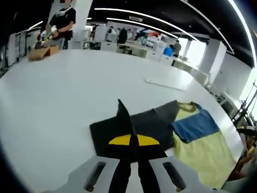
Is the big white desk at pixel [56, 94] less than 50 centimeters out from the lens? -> yes
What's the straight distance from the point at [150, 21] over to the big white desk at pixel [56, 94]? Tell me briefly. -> Looks like 653.0 centimeters.
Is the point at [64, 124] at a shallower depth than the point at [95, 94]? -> yes
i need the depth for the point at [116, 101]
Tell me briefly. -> Roughly 29.9 centimeters from the viewpoint.
